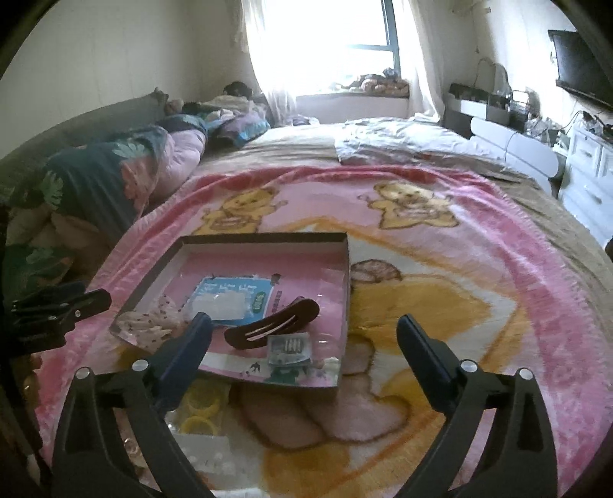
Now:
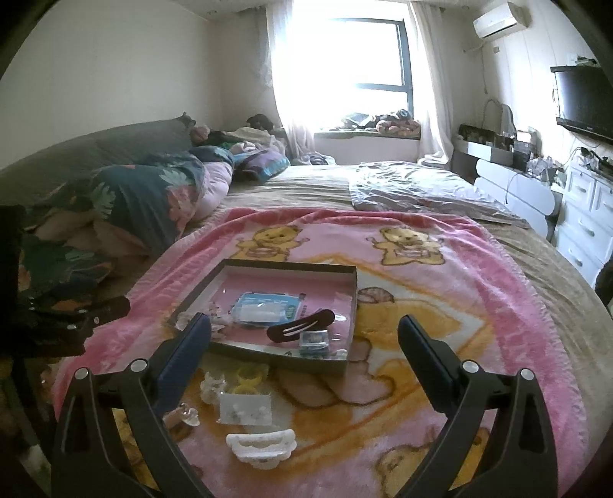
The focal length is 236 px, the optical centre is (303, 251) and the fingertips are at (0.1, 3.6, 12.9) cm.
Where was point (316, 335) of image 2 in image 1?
[292, 341]
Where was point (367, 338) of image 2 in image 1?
[368, 338]
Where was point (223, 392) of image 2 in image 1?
[171, 426]
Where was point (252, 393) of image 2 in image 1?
[205, 431]
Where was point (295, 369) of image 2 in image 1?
[266, 391]
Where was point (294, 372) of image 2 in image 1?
[266, 395]
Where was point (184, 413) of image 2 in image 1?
[130, 451]
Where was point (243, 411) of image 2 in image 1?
[196, 457]
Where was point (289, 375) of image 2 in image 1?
[258, 399]
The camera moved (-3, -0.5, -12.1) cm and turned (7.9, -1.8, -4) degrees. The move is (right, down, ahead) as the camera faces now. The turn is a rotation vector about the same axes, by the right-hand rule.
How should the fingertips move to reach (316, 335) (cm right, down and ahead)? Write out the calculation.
Same point in image 1: (292, 341)
Lens distortion: small
Without the rotation = (292, 341) rotated by (-7.9, 1.8, 4) degrees = (291, 380)
Parallax in y = 380 - 335 = 45 px
Pixels from centre = 380 - 251 = 129 px
Depth = (focal length * move down - pixels from centre * move ahead) / parallax = (236 * (-0.5) - 129 * (-12.1)) / 45 = (-118 - (-1560.9)) / 45 = 1442.9 / 45 = 32.1 cm
Right of the camera: about 1.8 cm
Down from the camera: about 11.9 cm
From the fingertips = (right, down, depth) - fingertips = (1.8, 11.9, 32.1) - (0.1, 3.6, 12.9) = (1.7, 8.3, 19.2) cm
Is that point where the fingertips would close? no
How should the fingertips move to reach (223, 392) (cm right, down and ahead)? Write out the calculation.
Same point in image 1: (171, 426)
Lens distortion: too large to triangulate
Depth: about 25.1 cm
Right of the camera: about -10.3 cm
Down from the camera: about 18.1 cm
From the fingertips = (right, down, depth) - fingertips = (-10.3, 18.1, 25.1) - (0.1, 3.6, 12.9) = (-10.4, 14.5, 12.2) cm
Is that point where the fingertips would close? no
